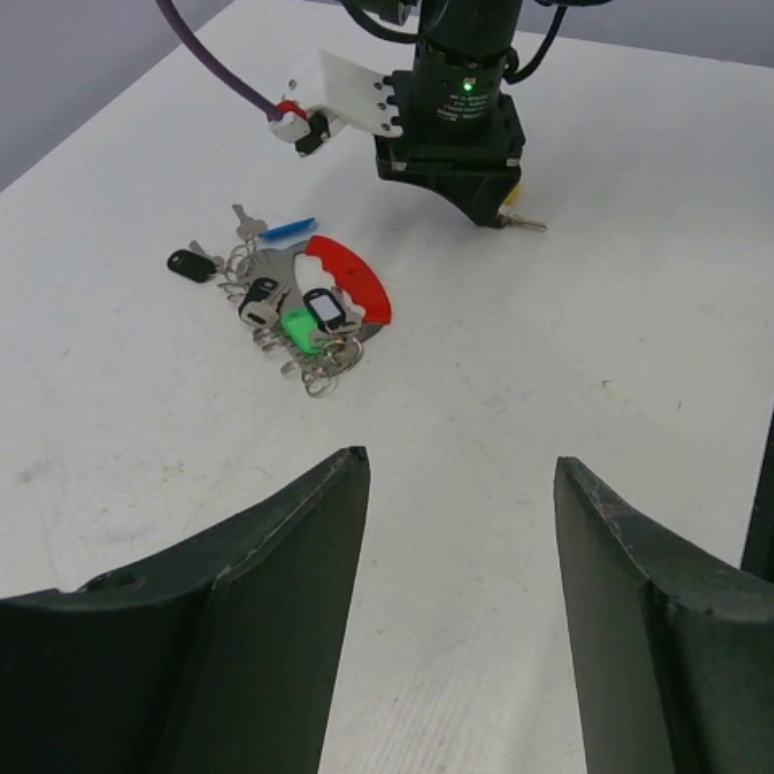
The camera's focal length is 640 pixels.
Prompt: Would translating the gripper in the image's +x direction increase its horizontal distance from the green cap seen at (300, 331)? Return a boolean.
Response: true

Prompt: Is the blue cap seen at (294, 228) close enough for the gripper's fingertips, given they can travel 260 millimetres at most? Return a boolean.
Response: false

